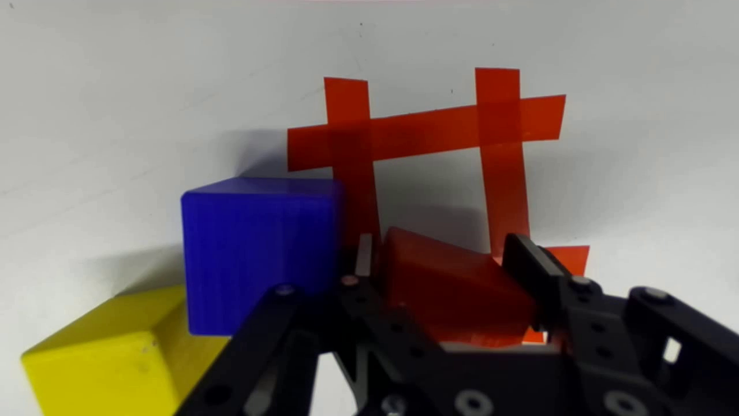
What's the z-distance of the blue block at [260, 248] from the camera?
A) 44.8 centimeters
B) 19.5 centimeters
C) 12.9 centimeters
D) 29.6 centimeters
C) 12.9 centimeters
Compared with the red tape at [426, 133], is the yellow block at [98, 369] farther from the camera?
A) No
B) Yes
A) No
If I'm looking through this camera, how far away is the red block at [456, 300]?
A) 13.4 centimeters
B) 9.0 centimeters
A) 13.4 centimeters
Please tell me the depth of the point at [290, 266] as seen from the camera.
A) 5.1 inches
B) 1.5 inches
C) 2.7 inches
A) 5.1 inches
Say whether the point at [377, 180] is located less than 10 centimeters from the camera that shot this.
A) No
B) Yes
A) No
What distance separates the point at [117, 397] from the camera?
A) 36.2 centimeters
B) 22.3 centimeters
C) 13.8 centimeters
C) 13.8 centimeters
